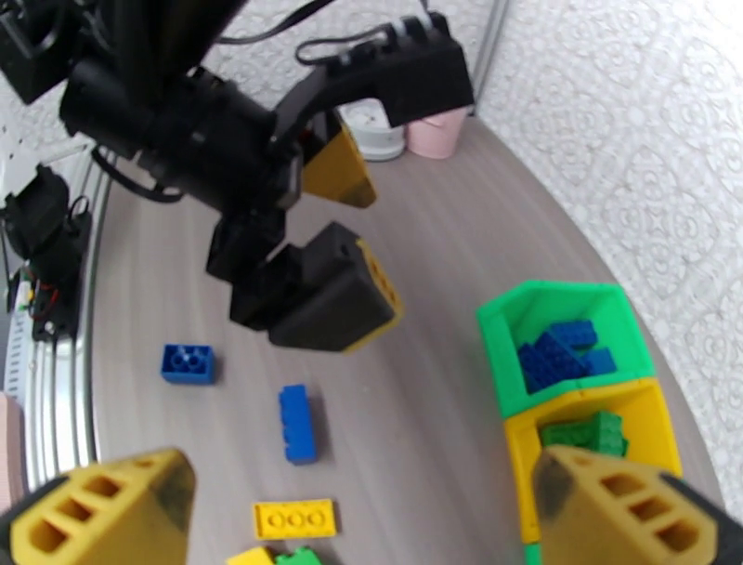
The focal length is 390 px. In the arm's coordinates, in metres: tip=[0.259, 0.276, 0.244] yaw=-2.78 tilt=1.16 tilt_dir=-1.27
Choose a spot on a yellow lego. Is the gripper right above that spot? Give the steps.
Yellow lego: at (307, 519)
Spot straight below the gripper: (330, 525)
Gap right in the picture ≈ -0.018 m
Gap up in the picture ≈ 0.005 m
Picture right, in the arm's axes = (cos(yaw), sin(yaw)) = (cos(-2.78), sin(-2.78)) = (-0.935, -0.354)
Picture up, in the arm's axes = (-sin(yaw), cos(yaw)) = (0.354, -0.935)
Move = gap right × picture right + gap up × picture up = -0.018 × (-0.935, -0.354) + 0.005 × (0.354, -0.935) = (0.019, 0.002) m
Goal = tip + move = (0.259, 0.276) + (0.019, 0.002) = (0.278, 0.278) m
Length of the move = √(0.019² + 0.002²) = 0.019 m
Lined up (within 0.02 m)? 0.019 < 0.02, so yes
